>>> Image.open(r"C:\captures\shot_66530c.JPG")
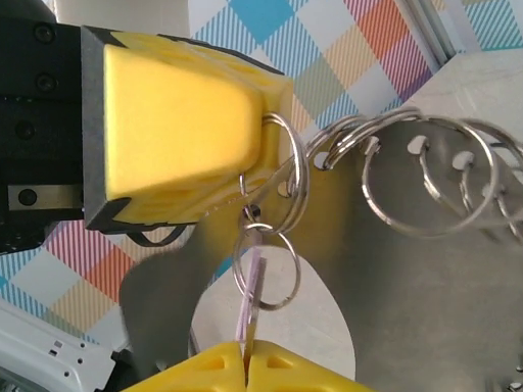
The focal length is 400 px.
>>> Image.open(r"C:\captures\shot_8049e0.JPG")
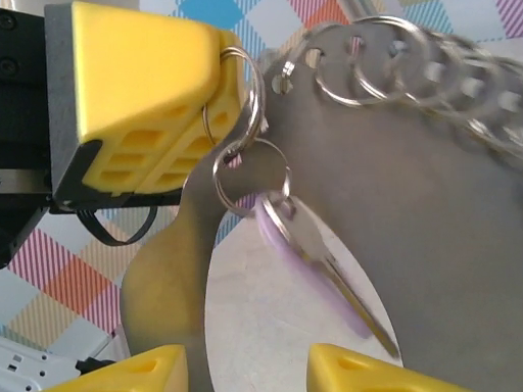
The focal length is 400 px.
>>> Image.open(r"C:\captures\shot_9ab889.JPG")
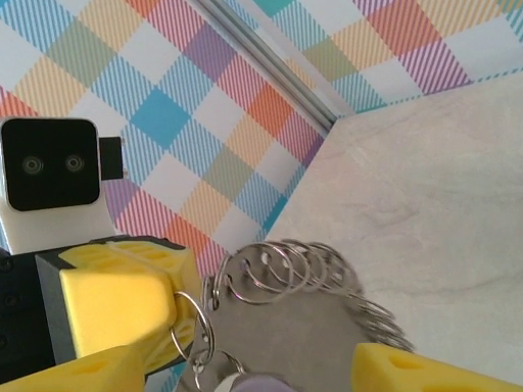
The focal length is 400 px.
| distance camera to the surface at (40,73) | 66.3 cm |
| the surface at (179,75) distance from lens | 78.5 cm |
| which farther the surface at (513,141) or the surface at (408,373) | the surface at (513,141) |
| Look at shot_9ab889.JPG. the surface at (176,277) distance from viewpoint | 12.3 cm |
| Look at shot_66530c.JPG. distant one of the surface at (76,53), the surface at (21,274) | the surface at (21,274) |
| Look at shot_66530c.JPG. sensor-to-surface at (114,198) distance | 8.9 cm |
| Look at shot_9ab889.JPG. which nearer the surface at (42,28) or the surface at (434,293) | the surface at (434,293) |
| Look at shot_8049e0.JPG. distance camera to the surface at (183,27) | 9.0 cm |
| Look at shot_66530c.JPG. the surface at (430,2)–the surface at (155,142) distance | 85.1 cm |
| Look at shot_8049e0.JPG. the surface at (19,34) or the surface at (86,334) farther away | the surface at (86,334) |
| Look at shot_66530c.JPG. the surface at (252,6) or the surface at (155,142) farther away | the surface at (252,6) |
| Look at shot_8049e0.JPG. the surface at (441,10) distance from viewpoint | 71.0 cm |
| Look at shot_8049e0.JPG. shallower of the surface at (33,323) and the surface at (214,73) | the surface at (214,73) |
